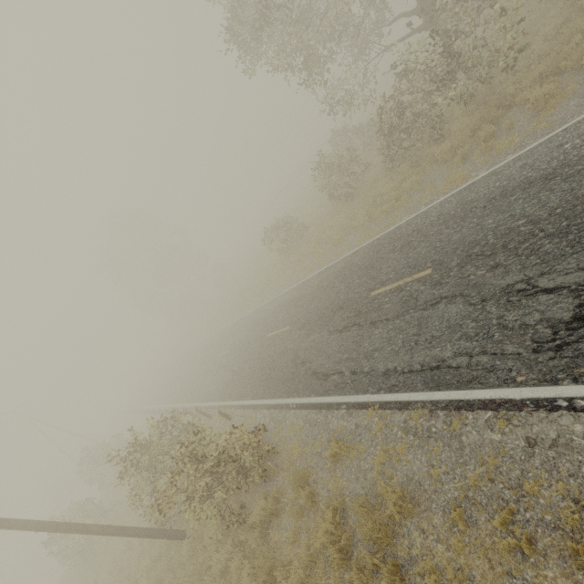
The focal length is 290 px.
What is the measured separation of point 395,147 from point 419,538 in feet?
50.1

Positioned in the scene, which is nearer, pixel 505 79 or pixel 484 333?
pixel 484 333

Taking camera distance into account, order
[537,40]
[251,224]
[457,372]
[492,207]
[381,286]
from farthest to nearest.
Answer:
[251,224] > [537,40] > [381,286] > [492,207] > [457,372]

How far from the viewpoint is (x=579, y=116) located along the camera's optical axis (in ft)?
24.5

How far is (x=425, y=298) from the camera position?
25.3ft

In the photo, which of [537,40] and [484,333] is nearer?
[484,333]

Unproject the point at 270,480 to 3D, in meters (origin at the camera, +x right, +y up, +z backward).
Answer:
(-0.64, -5.66, -8.77)

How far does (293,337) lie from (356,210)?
844 centimetres

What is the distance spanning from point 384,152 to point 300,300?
870cm

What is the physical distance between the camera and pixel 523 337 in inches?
206

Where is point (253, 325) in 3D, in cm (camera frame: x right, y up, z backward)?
(-252, -217, -1900)

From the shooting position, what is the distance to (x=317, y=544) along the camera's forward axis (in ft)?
18.2

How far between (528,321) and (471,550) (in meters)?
3.79

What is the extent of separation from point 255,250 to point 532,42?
107 feet

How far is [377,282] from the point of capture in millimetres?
10094

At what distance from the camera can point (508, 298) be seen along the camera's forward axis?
19.2ft

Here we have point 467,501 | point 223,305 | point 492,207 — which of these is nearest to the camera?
point 467,501

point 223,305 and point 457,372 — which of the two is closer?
point 457,372

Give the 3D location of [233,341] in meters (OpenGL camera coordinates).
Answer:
(-4.12, -3.48, -20.44)
